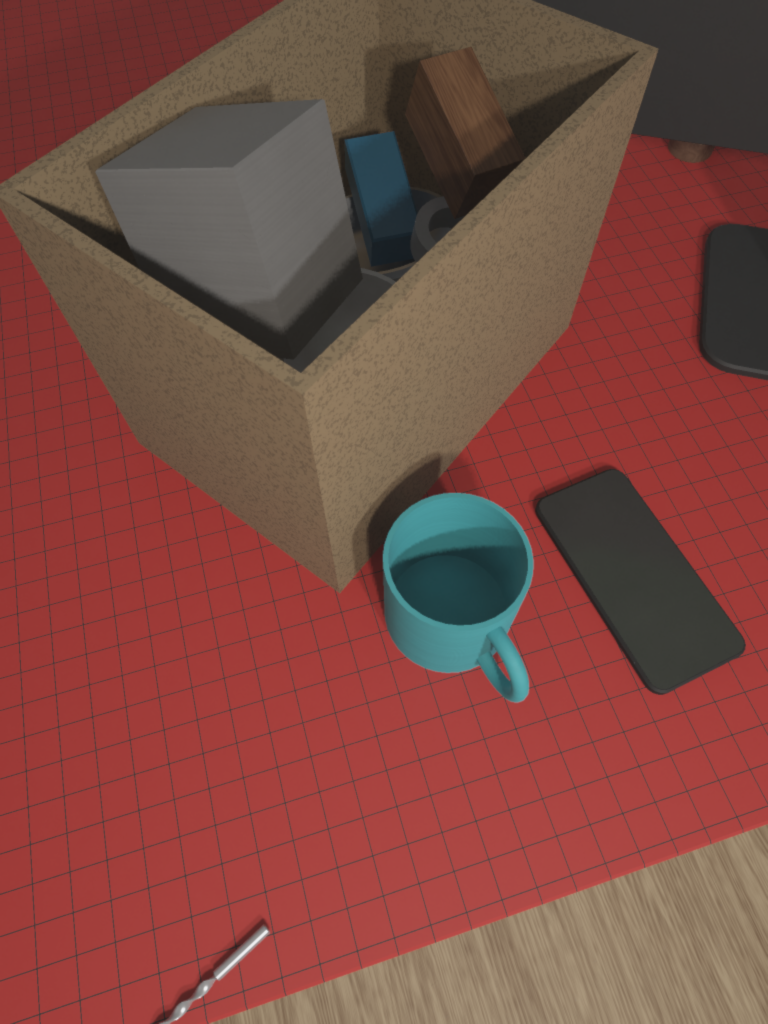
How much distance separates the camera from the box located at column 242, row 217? About 315 mm
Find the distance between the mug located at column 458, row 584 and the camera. About 465 mm
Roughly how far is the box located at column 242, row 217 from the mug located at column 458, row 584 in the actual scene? About 264 mm
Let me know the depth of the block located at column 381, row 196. About 461 mm
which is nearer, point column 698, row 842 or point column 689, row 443 Point column 698, row 842
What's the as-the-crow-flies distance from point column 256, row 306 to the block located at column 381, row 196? About 165 mm
